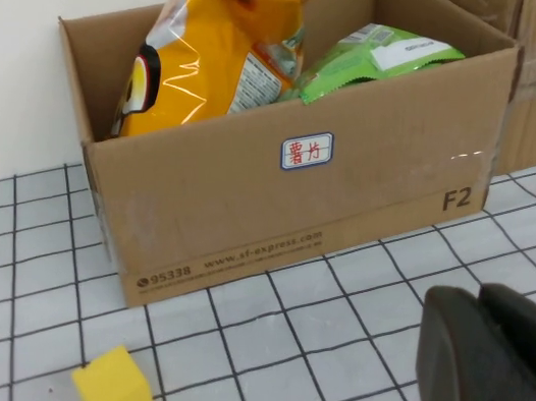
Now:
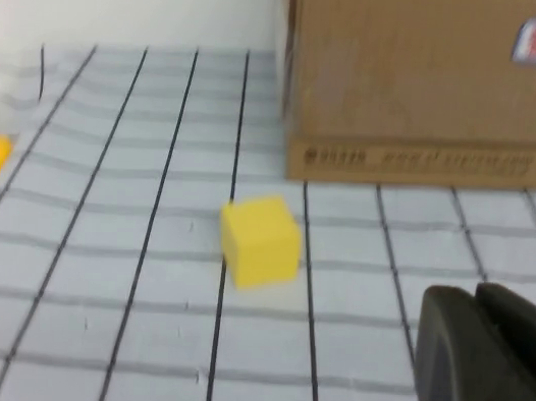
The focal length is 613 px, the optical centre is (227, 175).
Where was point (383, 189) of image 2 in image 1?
[212, 290]
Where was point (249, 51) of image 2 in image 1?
[65, 165]
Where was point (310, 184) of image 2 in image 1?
[150, 306]
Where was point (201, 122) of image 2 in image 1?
[35, 265]
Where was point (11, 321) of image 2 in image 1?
out of view
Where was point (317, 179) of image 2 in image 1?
[155, 301]
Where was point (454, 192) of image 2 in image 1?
[269, 275]
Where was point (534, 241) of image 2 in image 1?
[337, 302]
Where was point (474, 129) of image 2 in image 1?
[269, 227]
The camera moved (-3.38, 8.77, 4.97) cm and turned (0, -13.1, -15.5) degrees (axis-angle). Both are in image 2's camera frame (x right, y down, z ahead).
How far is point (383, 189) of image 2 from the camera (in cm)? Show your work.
In image 1: (212, 290)
Lens distortion: small
Corrected for the turn = (212, 290) rotated by (0, 13.1, 15.5) degrees = (321, 302)
Parallax in y = 302 - 189 = 113 px
Pixels from centre = 302 - 175 = 127 px
Depth = (focal length · move down - pixels from centre · move ahead) / parallax = (613 · 8.77 - 127 · 4.97) / 113 = (5376.01 - 631.19) / 113 = 4744.82 / 113 = 42.0 cm
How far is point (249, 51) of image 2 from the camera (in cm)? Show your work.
In image 1: (65, 165)
Lens distortion: small
Corrected for the turn = (65, 165) rotated by (0, 13.1, 15.5) degrees = (215, 142)
Parallax in y = 142 - 51 = 91 px
Pixels from centre = 142 - 175 = -33 px
Depth = (focal length · move down - pixels from centre · move ahead) / parallax = (613 · 8.77 - (-33) · 4.97) / 91 = (5376.01 - (-164.01)) / 91 = 5540.02 / 91 = 60.9 cm
